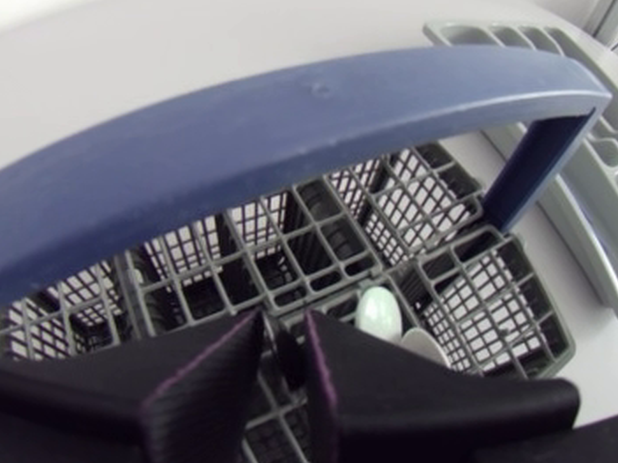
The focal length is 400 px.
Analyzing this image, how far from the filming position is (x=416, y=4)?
1.695ft

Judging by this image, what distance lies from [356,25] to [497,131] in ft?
0.759

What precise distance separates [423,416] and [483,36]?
1.537ft

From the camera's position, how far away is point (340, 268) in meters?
0.151

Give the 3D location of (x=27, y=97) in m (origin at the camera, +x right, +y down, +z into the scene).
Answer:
(-0.305, -0.141, 0.335)

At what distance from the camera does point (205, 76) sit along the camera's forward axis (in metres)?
0.370

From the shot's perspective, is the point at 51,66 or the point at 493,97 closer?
the point at 493,97

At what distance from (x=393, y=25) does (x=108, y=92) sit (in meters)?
0.361

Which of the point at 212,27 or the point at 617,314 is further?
the point at 212,27

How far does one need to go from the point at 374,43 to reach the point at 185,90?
23.2cm

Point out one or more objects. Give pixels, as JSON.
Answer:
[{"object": "white spoon bowl", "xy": [379, 308]}, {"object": "handle", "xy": [235, 127]}]

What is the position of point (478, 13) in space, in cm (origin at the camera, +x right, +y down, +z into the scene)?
(27.8, -35.3, 54.0)

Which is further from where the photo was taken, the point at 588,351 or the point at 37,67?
the point at 37,67

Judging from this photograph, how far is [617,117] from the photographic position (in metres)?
0.414

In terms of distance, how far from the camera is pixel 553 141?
11.6 cm

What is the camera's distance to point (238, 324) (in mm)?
88

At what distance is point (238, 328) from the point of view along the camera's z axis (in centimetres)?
8.6

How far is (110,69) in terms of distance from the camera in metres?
0.366
